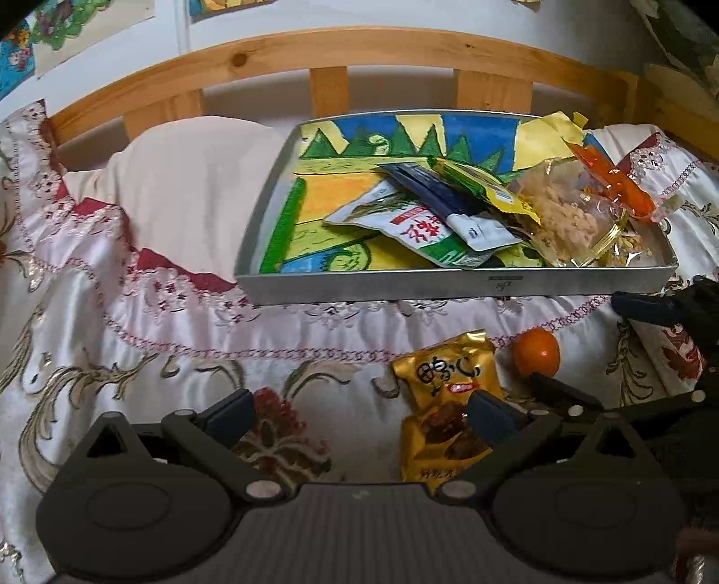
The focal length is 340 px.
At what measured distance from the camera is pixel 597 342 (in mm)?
190

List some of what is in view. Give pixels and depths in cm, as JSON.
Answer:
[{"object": "wooden rail", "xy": [360, 48], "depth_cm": 30.1}, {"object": "half-filled grey tray", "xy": [448, 282], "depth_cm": 21.0}, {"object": "brocade cloth", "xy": [135, 336], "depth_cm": 21.1}, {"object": "gold packet", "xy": [448, 404], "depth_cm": 16.7}]

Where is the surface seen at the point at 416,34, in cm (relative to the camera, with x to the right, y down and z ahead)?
(6.5, -33.0, 29.0)

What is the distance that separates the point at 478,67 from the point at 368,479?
0.453 m

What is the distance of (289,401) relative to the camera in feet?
0.576

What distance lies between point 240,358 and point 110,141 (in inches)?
15.86

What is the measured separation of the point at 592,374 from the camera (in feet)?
0.578

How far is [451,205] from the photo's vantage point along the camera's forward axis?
0.237m

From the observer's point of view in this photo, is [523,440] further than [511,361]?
No

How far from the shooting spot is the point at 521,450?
2.79 inches

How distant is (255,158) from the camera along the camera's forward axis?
329mm

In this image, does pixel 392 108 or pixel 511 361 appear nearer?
pixel 511 361

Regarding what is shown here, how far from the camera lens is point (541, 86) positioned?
0.343m

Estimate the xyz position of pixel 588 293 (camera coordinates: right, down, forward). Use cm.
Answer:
(16.9, -1.4, 20.7)

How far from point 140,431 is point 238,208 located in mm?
266

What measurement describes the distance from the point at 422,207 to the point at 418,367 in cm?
13.1

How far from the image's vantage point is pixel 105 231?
214 millimetres

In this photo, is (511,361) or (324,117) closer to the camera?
(511,361)
